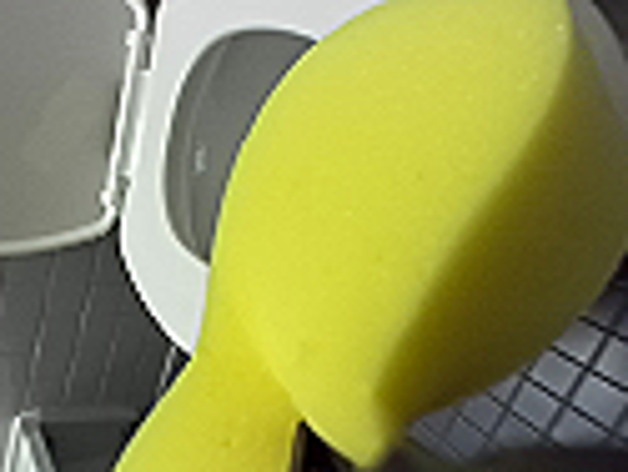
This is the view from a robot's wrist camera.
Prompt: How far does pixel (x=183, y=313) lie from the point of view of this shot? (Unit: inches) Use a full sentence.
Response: Along the camera's viewing axis, pixel (x=183, y=313) is 15.6 in out.

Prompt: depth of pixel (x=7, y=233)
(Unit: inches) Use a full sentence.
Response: In camera coordinates, pixel (x=7, y=233) has a depth of 18.2 in.

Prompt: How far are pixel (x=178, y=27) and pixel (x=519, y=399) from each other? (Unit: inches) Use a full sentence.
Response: The vector from pixel (x=178, y=27) to pixel (x=519, y=399) has a length of 23.7 in.

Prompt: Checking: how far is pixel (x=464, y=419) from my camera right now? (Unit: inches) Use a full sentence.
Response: Relative to the camera, pixel (x=464, y=419) sits at a depth of 24.9 in.

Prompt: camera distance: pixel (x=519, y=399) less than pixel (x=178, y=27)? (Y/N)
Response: N

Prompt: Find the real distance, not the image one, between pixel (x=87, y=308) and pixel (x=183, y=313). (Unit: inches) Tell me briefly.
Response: Straight-line distance, pixel (x=87, y=308) to pixel (x=183, y=313): 23.7 in.

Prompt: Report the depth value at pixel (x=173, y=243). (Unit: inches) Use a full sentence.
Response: Pixel (x=173, y=243) appears at a camera distance of 17.5 in.

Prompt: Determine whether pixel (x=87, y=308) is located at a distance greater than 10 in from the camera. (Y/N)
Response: Y

